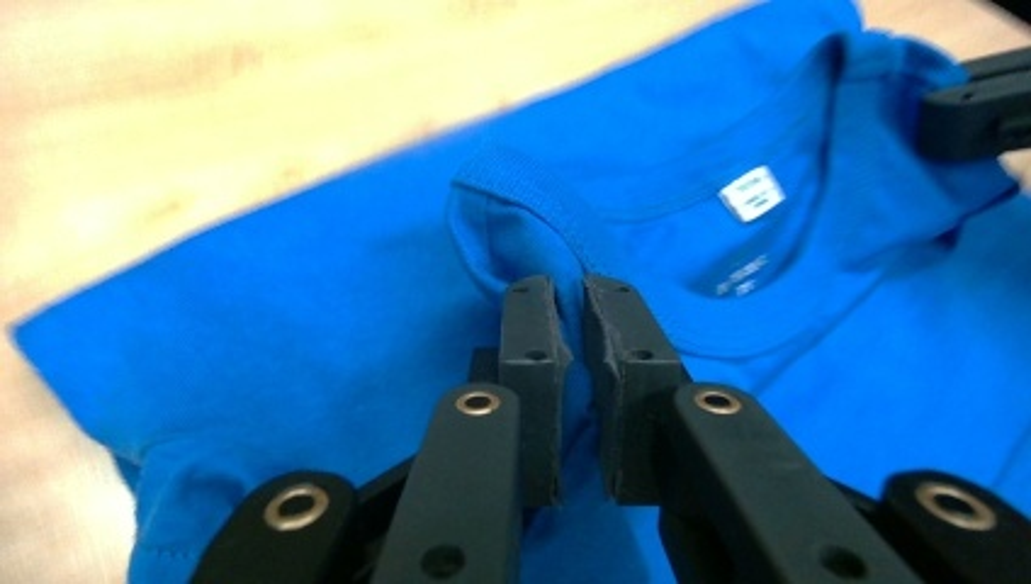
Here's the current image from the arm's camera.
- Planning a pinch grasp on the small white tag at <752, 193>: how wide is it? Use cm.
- 1.5 centimetres.
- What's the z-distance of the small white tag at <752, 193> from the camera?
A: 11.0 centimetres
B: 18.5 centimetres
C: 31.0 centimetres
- B
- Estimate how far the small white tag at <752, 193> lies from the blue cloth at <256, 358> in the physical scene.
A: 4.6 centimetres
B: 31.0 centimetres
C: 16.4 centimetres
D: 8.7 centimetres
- C
